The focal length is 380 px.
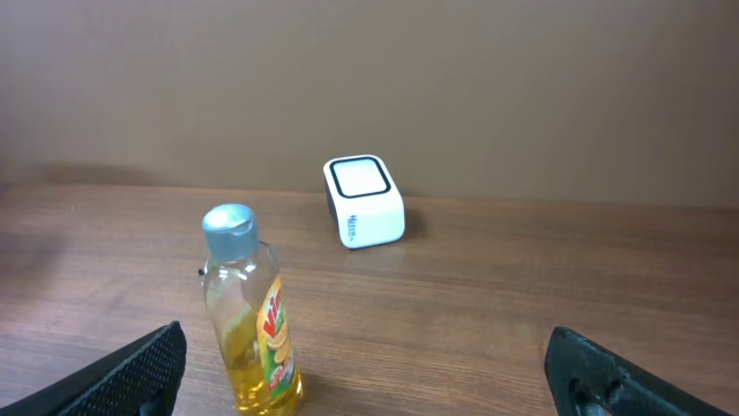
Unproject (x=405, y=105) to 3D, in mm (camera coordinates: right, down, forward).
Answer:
(61, -154, 569)

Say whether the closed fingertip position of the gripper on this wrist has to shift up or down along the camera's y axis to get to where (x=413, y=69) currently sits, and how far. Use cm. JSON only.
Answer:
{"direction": "up", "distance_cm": 23.4}

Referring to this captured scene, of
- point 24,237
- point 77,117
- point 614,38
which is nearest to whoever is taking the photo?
point 614,38

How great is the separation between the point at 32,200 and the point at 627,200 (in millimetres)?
1039

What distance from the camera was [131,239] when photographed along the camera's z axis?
0.55m

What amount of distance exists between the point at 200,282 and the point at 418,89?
15.60 inches

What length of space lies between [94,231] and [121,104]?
0.24 meters

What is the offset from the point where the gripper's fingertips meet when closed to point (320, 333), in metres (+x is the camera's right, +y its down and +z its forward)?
(-0.043, 0.086, 0.264)

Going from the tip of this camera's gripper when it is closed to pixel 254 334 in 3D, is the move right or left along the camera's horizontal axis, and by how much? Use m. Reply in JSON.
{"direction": "left", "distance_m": 0.070}

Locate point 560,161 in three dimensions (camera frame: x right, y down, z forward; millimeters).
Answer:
(291, -68, 558)

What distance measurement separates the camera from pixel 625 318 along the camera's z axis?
35.7cm

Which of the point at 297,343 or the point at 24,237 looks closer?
the point at 297,343

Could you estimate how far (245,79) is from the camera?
23.76 inches

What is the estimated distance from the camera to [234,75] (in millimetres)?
604

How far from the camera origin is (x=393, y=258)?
470mm

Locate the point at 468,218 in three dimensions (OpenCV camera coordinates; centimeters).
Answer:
(15.2, 1.8, 55.4)

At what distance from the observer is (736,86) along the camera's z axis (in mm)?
471

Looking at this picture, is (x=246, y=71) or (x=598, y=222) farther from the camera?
(x=246, y=71)

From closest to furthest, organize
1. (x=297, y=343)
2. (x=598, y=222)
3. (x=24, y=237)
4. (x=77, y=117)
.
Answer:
(x=297, y=343)
(x=598, y=222)
(x=24, y=237)
(x=77, y=117)

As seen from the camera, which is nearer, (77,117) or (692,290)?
(692,290)

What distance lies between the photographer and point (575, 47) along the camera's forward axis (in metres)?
0.49

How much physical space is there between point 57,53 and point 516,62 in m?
0.77

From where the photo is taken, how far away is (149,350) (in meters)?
0.08

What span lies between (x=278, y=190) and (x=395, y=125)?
9.79 inches

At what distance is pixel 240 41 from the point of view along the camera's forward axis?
576mm

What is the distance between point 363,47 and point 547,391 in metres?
0.48

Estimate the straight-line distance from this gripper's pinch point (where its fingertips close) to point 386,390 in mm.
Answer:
232
